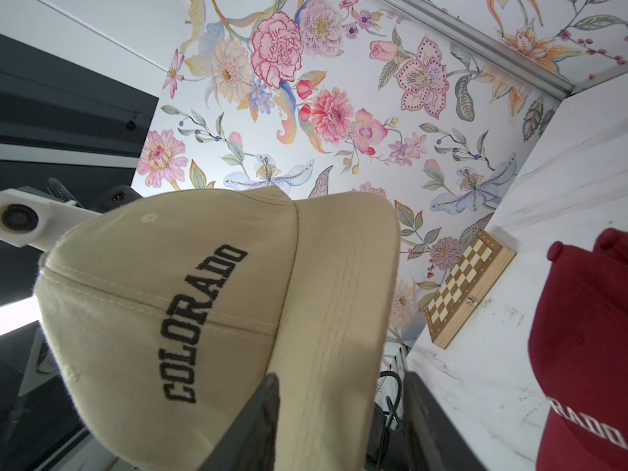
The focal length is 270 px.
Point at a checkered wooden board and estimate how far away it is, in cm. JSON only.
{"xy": [480, 261], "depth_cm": 56.0}
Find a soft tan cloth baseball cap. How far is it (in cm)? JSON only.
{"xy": [203, 290], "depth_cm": 13.8}
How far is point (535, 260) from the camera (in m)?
0.454
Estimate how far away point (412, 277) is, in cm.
78.9
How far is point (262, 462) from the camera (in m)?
0.078
